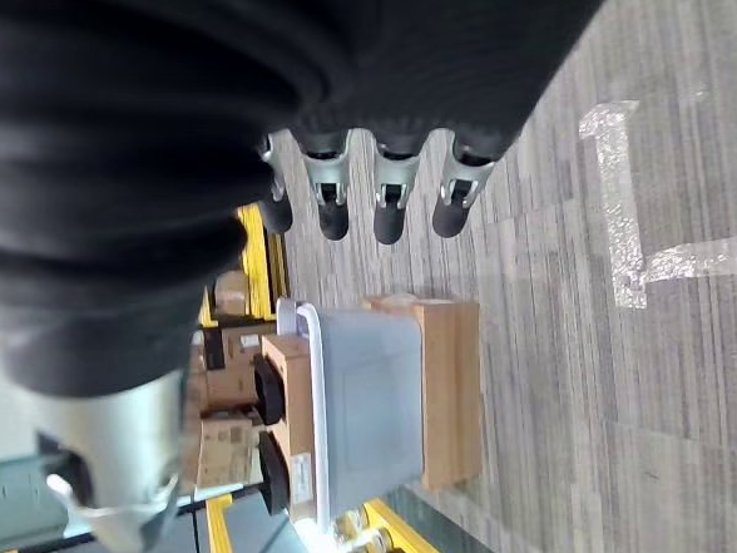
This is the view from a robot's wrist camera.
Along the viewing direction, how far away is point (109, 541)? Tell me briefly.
4.0 in or so.
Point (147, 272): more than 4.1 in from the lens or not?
No.
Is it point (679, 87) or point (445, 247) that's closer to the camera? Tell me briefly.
Point (679, 87) is nearer.
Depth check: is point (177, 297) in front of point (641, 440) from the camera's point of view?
Yes.
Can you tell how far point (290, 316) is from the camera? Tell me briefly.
About 41.5 in from the camera.
